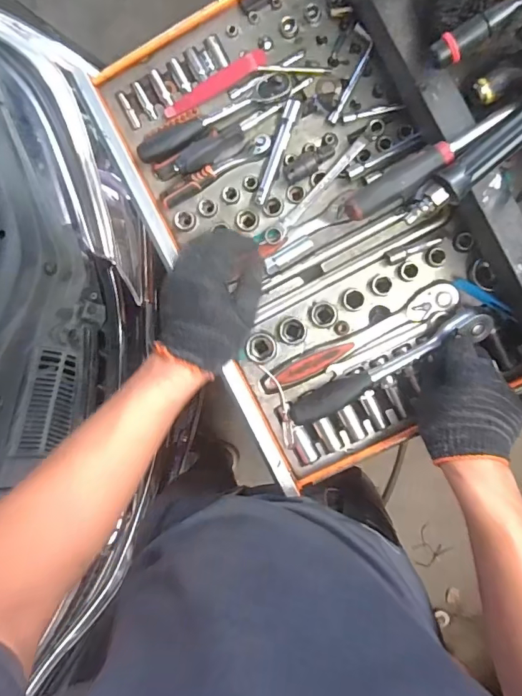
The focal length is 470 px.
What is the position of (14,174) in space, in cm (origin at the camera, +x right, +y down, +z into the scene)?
(-40.1, -28.3, 75.8)

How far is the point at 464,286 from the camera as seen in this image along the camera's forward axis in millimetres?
560

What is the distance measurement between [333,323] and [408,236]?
136 millimetres

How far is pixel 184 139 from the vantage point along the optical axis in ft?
1.857

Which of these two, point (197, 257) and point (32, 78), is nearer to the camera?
point (197, 257)

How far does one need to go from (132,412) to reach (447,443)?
0.309 meters

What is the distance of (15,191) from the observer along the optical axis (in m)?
0.759

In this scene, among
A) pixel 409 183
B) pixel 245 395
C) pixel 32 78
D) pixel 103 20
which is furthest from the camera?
pixel 103 20

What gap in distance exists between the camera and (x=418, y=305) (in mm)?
558

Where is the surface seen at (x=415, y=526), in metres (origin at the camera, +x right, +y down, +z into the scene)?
(0.490, 0.565, 1.476)

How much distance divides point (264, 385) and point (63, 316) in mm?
443

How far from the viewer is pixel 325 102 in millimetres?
541

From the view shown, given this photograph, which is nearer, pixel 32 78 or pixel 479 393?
pixel 479 393

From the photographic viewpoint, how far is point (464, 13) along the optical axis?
1.356 feet

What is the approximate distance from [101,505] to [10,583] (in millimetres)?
85

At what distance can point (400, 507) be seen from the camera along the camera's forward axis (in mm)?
1494

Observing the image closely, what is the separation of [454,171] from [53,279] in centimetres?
63.3

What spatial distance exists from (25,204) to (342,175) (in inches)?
20.74

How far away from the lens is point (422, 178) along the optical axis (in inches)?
17.51

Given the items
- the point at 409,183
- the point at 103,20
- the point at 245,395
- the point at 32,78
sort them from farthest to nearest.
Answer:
the point at 103,20
the point at 32,78
the point at 245,395
the point at 409,183

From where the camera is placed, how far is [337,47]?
55.0 centimetres

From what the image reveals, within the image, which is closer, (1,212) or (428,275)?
(428,275)

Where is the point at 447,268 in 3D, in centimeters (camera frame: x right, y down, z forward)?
(22.4, -9.5, 56.1)
